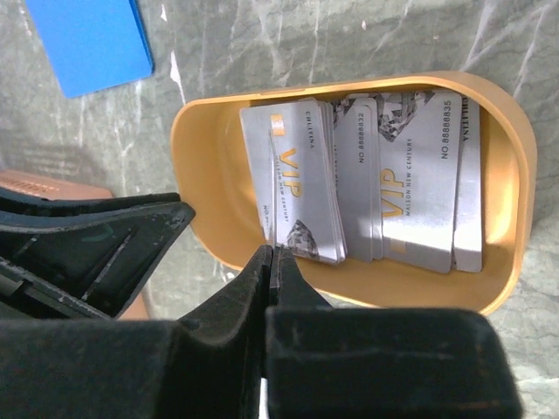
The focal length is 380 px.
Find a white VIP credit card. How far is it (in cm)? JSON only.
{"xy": [421, 113], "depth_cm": 16.5}
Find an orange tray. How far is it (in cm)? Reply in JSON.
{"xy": [385, 283], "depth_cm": 19.2}
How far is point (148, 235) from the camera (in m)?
0.23
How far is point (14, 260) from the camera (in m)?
0.18
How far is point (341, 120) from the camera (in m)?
0.19
